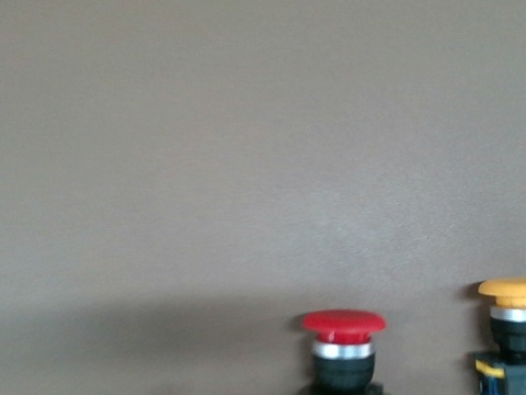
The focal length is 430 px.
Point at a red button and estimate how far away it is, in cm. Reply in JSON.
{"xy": [343, 327], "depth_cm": 18.2}
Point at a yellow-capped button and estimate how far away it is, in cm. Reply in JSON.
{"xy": [513, 292], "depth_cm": 19.2}
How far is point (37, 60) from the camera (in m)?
0.213
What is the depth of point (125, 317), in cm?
21.0
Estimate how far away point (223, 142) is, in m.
0.215
